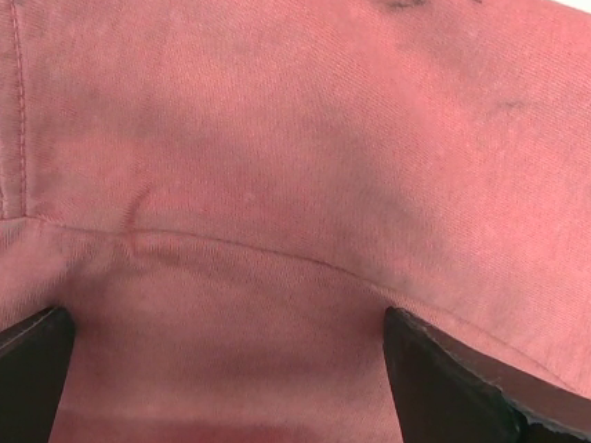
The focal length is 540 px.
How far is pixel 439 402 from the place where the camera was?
0.352 feet

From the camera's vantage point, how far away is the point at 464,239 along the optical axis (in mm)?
153

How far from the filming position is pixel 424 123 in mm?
147

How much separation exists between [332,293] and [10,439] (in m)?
0.086

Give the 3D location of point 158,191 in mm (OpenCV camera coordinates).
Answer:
(-36, -8, 137)

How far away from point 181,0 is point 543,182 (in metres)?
0.108

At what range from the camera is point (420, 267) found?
15.4cm

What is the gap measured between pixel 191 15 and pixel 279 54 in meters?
0.023

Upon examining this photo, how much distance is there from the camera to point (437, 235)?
152mm

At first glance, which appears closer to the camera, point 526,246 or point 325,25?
point 325,25

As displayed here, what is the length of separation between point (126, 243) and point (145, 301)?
1.7cm

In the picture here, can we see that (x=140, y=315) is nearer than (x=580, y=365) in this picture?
Yes

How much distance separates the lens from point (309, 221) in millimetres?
145

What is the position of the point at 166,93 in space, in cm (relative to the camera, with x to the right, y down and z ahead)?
(-3.2, -3.1, 13.0)

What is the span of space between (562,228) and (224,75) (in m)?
0.103

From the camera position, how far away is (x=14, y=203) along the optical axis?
0.420ft

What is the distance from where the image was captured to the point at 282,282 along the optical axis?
0.146 metres

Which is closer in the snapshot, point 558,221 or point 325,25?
point 325,25

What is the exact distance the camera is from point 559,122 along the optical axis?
0.496ft

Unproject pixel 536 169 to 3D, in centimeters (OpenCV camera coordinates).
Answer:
(6.6, -1.4, 15.4)

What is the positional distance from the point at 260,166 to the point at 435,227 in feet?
0.169
